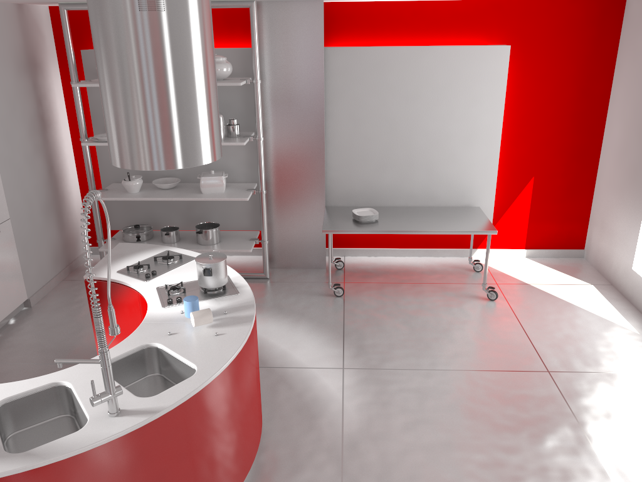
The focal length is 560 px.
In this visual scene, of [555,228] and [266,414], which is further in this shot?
[555,228]

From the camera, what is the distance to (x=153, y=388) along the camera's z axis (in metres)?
2.77

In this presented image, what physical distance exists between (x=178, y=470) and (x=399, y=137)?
383 centimetres

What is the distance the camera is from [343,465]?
322cm

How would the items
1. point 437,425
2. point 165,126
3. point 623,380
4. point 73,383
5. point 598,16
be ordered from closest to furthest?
point 73,383 < point 165,126 < point 437,425 < point 623,380 < point 598,16

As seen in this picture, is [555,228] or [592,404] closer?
[592,404]

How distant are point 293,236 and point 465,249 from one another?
190 cm

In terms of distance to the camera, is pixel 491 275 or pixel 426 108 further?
pixel 491 275

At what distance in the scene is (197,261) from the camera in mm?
3290

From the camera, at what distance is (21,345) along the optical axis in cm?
449

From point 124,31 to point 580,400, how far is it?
3.59 m

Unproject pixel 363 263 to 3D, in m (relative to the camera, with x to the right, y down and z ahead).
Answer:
(0.46, 0.25, 5.97)

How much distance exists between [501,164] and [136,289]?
3953 mm

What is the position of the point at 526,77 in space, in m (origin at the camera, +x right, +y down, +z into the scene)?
(2.01, -1.60, 5.44)

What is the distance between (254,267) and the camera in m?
5.91

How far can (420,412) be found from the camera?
144 inches

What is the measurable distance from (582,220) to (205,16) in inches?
182

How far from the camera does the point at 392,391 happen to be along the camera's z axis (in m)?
3.87

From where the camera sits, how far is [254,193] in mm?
5318

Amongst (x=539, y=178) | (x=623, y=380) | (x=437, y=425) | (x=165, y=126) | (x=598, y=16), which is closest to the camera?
(x=165, y=126)

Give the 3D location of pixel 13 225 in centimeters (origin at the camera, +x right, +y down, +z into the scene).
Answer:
(-268, -13, 485)

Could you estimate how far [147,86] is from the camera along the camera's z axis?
286cm

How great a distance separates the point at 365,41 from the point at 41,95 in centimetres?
314
